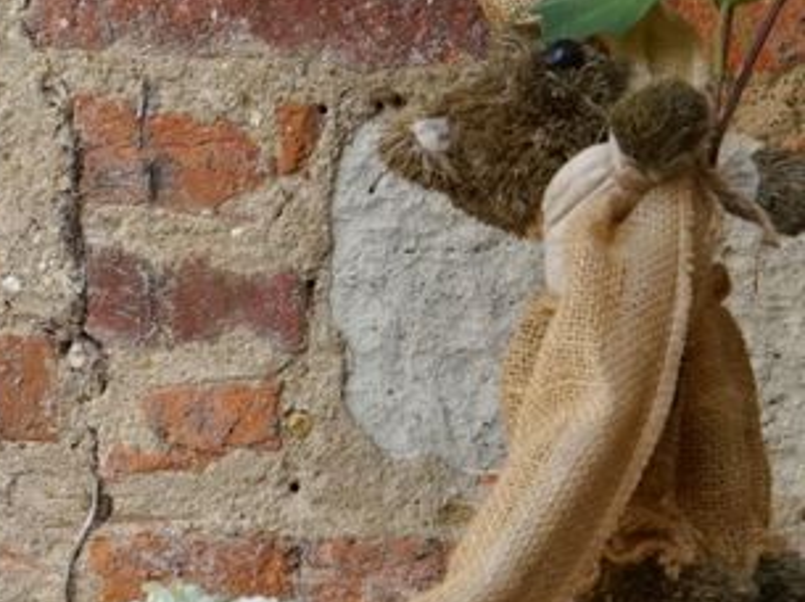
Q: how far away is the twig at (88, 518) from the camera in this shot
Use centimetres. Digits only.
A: 211.8
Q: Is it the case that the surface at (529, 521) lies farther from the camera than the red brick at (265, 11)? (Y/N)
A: N
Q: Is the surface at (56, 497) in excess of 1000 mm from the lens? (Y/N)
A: Y
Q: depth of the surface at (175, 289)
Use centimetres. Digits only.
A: 210.0
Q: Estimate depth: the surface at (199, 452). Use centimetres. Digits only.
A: 210.9
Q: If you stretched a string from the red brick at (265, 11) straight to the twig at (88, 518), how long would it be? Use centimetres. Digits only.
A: 29.3
